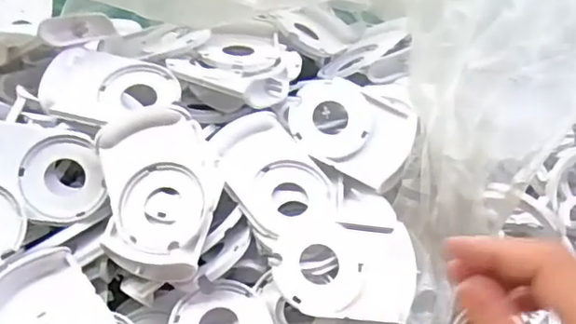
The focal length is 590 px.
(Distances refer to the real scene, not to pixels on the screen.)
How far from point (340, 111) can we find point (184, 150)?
0.108 m

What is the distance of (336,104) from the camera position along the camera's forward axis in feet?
1.283

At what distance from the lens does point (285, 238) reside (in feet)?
1.102

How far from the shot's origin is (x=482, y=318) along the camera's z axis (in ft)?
0.786

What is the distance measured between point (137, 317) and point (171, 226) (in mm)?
60

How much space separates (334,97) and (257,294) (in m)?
0.139

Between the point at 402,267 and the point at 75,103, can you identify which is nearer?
the point at 402,267

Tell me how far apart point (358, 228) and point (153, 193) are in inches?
4.80

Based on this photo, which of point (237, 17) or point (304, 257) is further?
point (237, 17)

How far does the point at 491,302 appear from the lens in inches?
9.43

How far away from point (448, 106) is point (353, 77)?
0.355 ft

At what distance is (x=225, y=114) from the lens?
407mm

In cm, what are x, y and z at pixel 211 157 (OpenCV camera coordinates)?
(-4.6, -0.2, 35.2)

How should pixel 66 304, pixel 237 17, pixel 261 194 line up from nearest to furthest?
pixel 66 304
pixel 261 194
pixel 237 17

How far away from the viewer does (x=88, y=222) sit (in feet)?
1.159

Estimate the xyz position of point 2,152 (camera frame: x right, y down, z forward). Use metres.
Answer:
(-0.167, -0.006, 0.346)

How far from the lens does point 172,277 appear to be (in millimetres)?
331

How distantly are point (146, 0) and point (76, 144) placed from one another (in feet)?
0.401

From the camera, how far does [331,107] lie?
0.391m

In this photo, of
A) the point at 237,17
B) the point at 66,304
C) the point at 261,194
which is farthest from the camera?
the point at 237,17

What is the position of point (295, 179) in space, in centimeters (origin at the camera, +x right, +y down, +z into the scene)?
(0.5, 1.1, 36.8)

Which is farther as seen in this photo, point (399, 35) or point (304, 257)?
point (399, 35)

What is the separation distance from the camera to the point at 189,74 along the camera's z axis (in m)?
0.391
